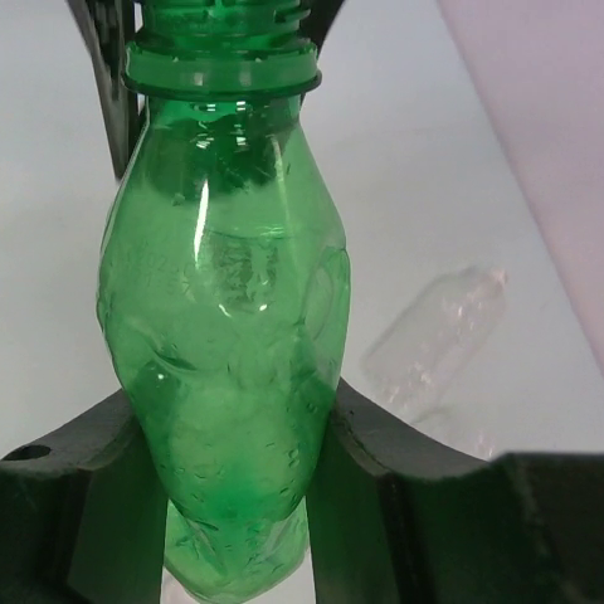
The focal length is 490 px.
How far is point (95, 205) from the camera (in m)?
0.40
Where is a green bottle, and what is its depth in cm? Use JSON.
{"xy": [225, 276], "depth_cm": 8.2}
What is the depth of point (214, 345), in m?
0.09
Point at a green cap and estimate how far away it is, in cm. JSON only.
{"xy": [198, 49], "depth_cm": 7.4}
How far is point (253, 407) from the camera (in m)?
0.09
